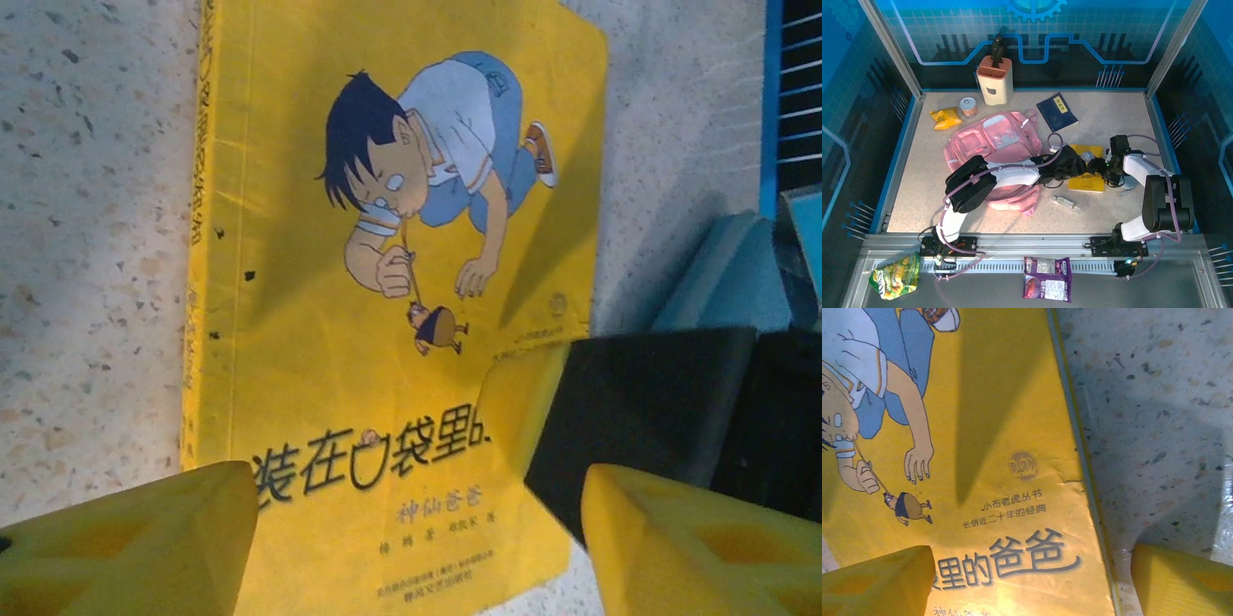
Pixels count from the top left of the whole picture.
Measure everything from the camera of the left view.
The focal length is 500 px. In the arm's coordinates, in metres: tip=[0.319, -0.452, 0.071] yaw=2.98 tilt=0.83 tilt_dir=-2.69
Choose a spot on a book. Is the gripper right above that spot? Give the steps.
Book: at (386, 309)
Spot straight below the gripper: (305, 439)
Offset right in the image ≈ 0.025 m
Offset up in the image ≈ 0.032 m
Image right, in the arm's axes = (cos(yaw), sin(yaw)) = (cos(2.98), sin(2.98)) = (-0.987, 0.161)
Image up, in the arm's axes = (-sin(yaw), cos(yaw)) = (-0.161, -0.987)
Move = offset right * image right + offset up * image up = 0.025 * (-0.987, 0.161) + 0.032 * (-0.161, -0.987) = (-0.030, -0.028) m
Goal = tip + move = (0.319, -0.452) + (-0.030, -0.028) = (0.289, -0.480) m
Distance to move = sqrt((-0.030)^2 + (-0.028)^2) = 0.041 m
Lined up (within 0.02 m)? 0.041 >= 0.02, so no
